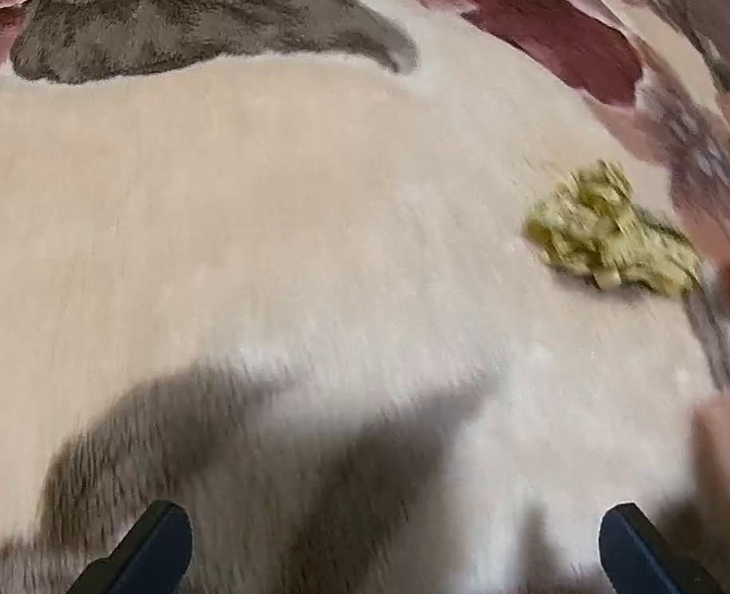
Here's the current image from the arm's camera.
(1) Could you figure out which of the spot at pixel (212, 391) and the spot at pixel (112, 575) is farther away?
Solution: The spot at pixel (212, 391)
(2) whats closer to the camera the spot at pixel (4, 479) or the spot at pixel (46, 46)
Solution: The spot at pixel (4, 479)
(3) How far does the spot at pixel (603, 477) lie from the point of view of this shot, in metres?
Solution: 0.150 metres
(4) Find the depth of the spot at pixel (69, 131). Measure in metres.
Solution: 0.209 metres
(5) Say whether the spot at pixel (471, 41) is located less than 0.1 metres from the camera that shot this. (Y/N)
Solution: N
